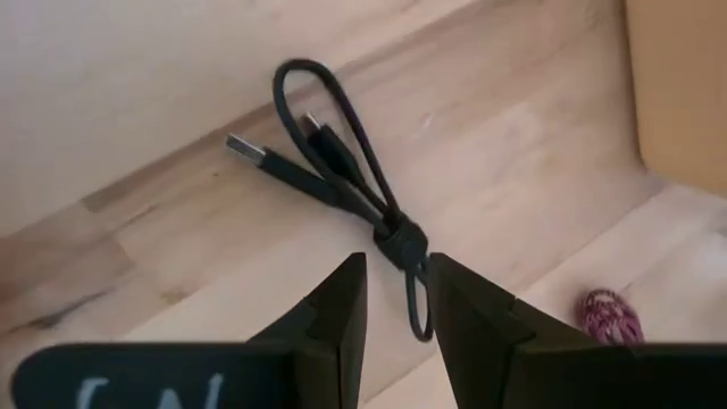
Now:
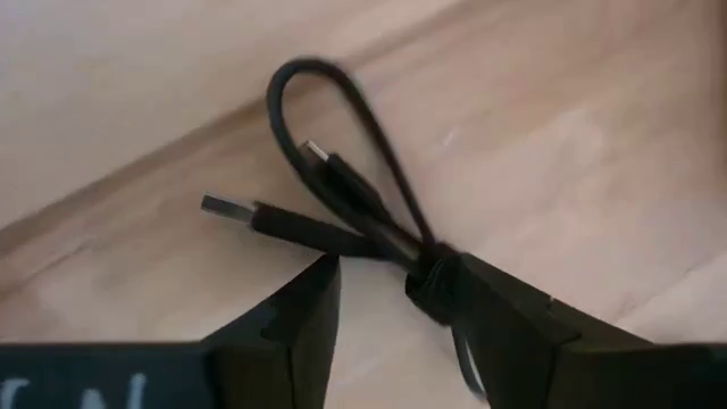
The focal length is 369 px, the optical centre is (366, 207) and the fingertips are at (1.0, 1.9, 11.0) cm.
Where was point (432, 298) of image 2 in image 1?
[394, 250]
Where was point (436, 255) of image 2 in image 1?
[399, 219]
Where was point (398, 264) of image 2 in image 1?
[367, 219]
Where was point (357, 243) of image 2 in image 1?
[337, 193]
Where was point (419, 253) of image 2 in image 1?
[384, 214]
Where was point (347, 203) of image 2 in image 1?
[328, 167]
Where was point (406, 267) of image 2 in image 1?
[373, 223]
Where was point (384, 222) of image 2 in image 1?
[356, 183]
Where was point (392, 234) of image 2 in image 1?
[363, 195]
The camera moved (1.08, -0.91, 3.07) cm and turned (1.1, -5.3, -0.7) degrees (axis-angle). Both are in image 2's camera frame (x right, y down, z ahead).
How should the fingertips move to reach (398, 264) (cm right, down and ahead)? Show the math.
Match in image 1: (367, 219)
Lens distortion: small
Without the rotation = (367, 219) rotated by (-1.1, 5.3, 0.7) degrees = (401, 226)
Parallax in y = 226 − 264 = -38 px
Pixels from centre = 226 − 207 = 19 px
Depth = (focal length × move down − pixels from centre × move ahead) / parallax = (369 × (-0.91) − 19 × 3.07) / (-38) = (-335.79 − 58.33) / (-38) = -394.12 / (-38) = 10.4 cm
Right of the camera = (x − centre x) × depth / focal length = (398 − 366) × 10.4 / 369 = 0.9 cm
Down from the camera = (y − centre y) × depth / focal length = (264 − 207) × 10.4 / 369 = 1.6 cm
Offset = (right, down, depth) − fingertips = (0.9, 1.6, 10.4) − (1.0, 1.9, 11.0) = (-0.1, -0.3, -0.6) cm
If I closed now, would that point be between the fingertips? yes
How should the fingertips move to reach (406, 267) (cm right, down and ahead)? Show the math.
Match in image 1: (373, 223)
Lens distortion: small
Without the rotation = (373, 223) rotated by (-1.1, 5.3, 0.7) degrees = (407, 231)
Parallax in y = 231 − 267 = -36 px
Pixels from centre = 231 − 207 = 24 px
Depth = (focal length × move down − pixels from centre × move ahead) / parallax = (369 × (-0.91) − 24 × 3.07) / (-36) = (-335.79 − 73.68) / (-36) = -409.47 / (-36) = 11.4 cm
Right of the camera = (x − centre x) × depth / focal length = (406 − 366) × 11.4 / 369 = 1.2 cm
Down from the camera = (y − centre y) × depth / focal length = (267 − 207) × 11.4 / 369 = 1.9 cm
Offset = (right, down, depth) − fingertips = (1.2, 1.9, 11.4) − (1.0, 1.9, 11.0) = (0.2, 0.0, 0.4) cm
If I closed now, would that point be between the fingertips? yes
